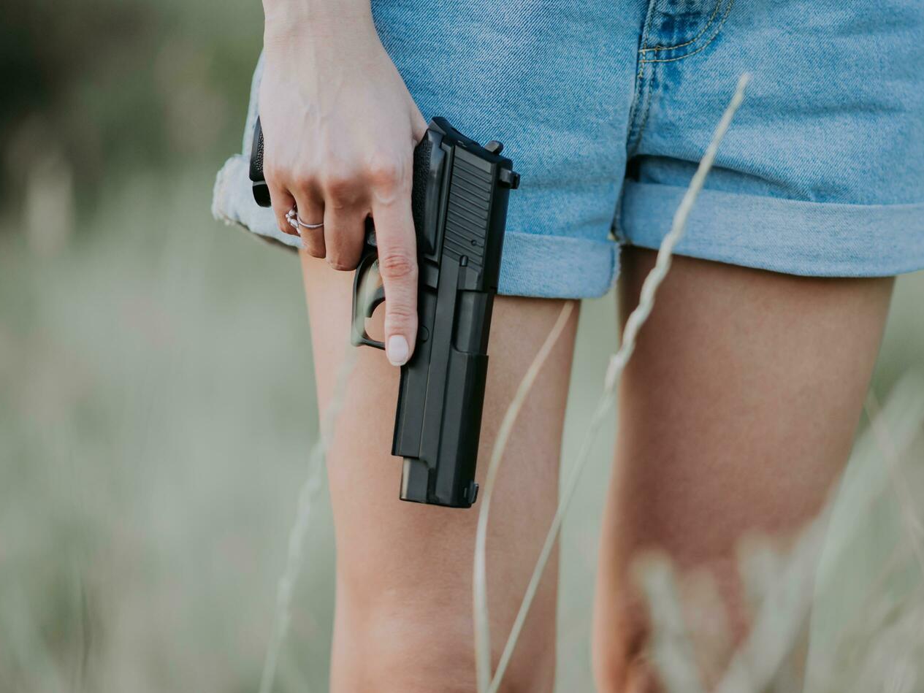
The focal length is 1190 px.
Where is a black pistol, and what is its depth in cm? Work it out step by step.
Pixel: (443, 308)
Edges: (435, 117), (440, 502)
Size in pixels = √((440 − 435)² + (502 − 117)²) = 385 px
Real size ≈ 18.7 cm
Depth = focal length × real size ÷ size in pixels = 1190 × 18.7 ÷ 385 = 57.8 cm
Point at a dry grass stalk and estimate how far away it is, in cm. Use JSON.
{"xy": [616, 374], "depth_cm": 47.0}
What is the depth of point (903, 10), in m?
0.64
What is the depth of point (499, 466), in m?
0.61
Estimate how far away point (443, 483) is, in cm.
57.3
